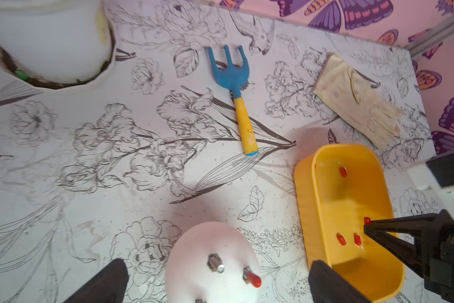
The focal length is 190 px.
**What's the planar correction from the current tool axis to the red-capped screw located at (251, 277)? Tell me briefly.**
Go 1.3 inches right and 3.5 inches down.

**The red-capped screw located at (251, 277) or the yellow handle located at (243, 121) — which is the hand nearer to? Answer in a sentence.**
Between the red-capped screw located at (251, 277) and the yellow handle located at (243, 121), my fingertips are closest to the red-capped screw.

